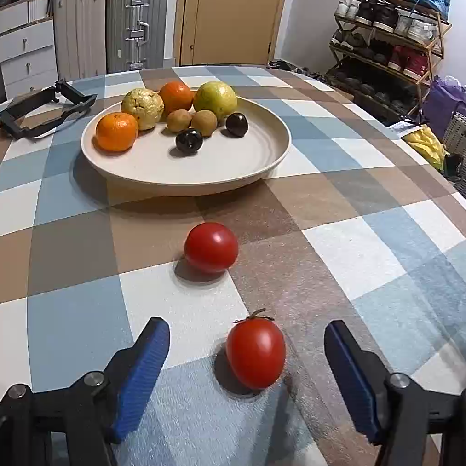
### Please work out how wide the red tomato @ (210, 247) is. I need it in inches.
1.2 inches

### Let me know the depth of the smooth yellow-green fruit @ (215, 95). I need it in inches.
10.5 inches

### Would you say the shoe rack or the red tomato @ (210, 247) is farther from the camera?
the shoe rack

### the depth at the cream plate? I need it in inches.
9.9 inches

